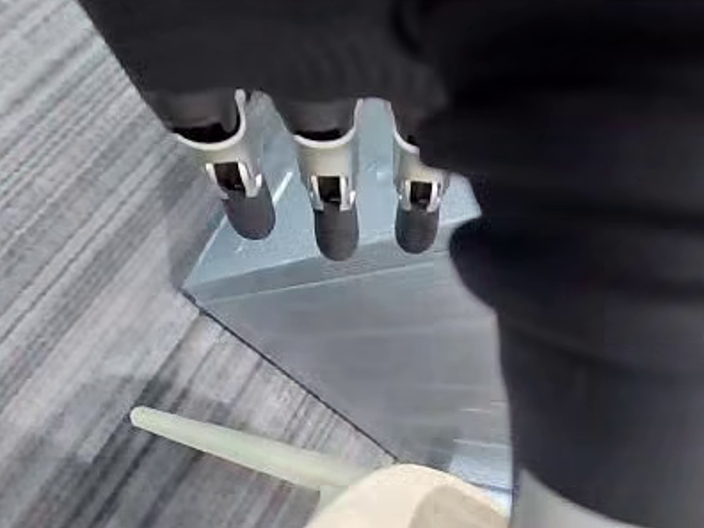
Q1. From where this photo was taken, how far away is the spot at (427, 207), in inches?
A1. 6.0 in

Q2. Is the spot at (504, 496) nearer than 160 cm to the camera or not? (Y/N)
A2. Y

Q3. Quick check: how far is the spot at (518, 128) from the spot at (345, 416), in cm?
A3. 78.4 cm

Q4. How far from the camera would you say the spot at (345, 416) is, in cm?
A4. 79.0 cm

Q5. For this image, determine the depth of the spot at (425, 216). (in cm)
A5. 15.8 cm

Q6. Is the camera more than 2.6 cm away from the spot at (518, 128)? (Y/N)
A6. Y

